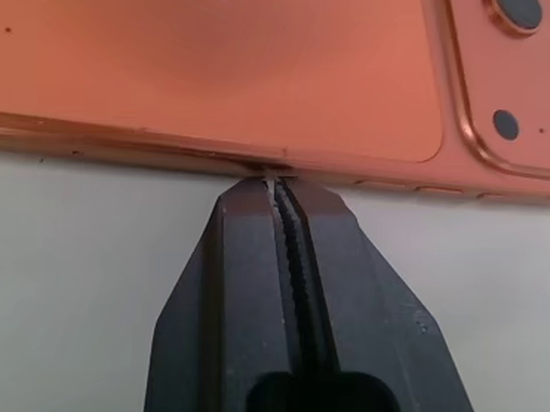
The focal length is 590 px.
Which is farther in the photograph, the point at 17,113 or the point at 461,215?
the point at 461,215

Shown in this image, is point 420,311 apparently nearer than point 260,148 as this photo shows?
Yes

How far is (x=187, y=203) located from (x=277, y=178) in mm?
15

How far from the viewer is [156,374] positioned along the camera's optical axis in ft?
0.201

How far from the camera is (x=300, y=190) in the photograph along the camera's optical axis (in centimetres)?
8.5

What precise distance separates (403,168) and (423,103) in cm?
1.5

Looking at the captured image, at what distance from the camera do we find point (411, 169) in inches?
4.42

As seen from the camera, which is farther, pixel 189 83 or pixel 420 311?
pixel 189 83

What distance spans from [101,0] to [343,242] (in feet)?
0.182

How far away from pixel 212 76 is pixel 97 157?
0.023 meters

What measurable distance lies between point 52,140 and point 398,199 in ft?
0.208

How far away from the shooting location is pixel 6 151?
85 millimetres

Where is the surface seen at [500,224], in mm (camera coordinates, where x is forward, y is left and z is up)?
(122, -45, -3)

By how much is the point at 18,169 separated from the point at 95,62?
0.020 m

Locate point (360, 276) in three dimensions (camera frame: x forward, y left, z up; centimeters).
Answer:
(6.8, -1.0, -0.8)

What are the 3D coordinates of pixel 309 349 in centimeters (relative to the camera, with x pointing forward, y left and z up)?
(6.4, -0.3, -1.5)

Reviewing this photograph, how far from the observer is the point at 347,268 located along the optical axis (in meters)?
0.069

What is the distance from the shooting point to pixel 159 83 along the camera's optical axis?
0.091 m

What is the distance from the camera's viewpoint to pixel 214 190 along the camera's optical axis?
9.6 cm

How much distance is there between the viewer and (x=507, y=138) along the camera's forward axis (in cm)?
12.1

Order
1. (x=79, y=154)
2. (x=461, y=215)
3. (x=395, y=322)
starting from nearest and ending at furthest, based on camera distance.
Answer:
(x=395, y=322), (x=79, y=154), (x=461, y=215)

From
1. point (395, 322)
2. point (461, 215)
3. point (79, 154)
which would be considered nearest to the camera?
point (395, 322)

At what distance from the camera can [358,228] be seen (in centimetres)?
7.6
